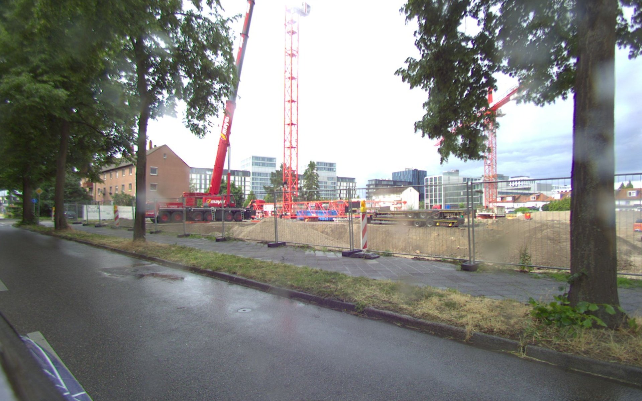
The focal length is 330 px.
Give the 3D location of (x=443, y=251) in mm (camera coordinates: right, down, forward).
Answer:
(11597, 4595, 30348)

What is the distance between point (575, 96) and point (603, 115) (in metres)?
0.39

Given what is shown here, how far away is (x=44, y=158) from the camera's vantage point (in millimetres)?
29228

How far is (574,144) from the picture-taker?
3.89 m

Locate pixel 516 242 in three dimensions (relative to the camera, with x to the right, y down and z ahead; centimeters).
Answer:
(1603, 334, 2663)

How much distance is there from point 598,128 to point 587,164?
0.38 metres

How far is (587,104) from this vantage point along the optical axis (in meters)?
3.78

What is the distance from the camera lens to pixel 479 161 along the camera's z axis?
6.34 m

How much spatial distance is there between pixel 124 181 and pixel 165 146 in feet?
31.0

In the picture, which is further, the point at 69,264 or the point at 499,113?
the point at 69,264

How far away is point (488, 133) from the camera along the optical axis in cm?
621

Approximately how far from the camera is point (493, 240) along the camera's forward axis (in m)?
28.7

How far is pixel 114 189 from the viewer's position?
2486 inches

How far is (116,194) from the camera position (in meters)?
62.0

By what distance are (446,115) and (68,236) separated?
19336 mm

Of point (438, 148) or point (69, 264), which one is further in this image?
point (69, 264)

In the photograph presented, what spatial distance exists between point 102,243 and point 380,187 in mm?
11634

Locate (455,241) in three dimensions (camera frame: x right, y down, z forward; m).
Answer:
(12.83, 3.79, 30.59)

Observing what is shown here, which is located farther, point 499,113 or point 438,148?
point 438,148

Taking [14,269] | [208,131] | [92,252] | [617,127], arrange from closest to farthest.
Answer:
[617,127]
[14,269]
[92,252]
[208,131]

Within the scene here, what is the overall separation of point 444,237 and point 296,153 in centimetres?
3985

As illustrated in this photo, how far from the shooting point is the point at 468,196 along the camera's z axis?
7.66 metres

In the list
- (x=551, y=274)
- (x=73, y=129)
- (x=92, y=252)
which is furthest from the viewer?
(x=73, y=129)
